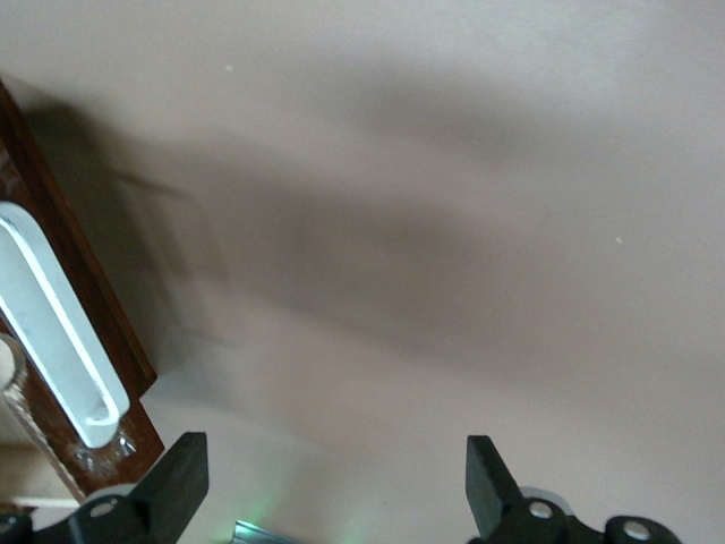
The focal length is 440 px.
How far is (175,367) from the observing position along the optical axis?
1.754ft

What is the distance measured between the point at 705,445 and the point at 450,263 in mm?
320

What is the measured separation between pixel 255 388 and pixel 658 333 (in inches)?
16.58

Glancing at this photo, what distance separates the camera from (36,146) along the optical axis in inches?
16.33

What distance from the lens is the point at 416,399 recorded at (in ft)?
1.575

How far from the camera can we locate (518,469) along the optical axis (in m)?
0.501

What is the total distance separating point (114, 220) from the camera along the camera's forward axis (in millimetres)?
441

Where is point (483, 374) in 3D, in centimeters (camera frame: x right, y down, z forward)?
(11.9, 9.7, 44.5)

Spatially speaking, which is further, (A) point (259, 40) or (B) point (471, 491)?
(A) point (259, 40)

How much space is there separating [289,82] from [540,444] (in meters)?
0.439

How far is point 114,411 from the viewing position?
0.324 metres

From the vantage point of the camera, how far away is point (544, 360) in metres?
0.422

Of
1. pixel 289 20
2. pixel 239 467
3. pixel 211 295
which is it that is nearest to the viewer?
pixel 289 20

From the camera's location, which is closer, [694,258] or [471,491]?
[471,491]

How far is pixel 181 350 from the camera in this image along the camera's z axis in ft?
1.695

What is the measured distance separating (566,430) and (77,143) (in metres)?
0.560

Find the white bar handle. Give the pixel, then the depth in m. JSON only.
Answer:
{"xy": [51, 323], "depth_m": 0.299}

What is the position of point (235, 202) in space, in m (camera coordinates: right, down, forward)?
(-0.120, -0.070, 0.403)
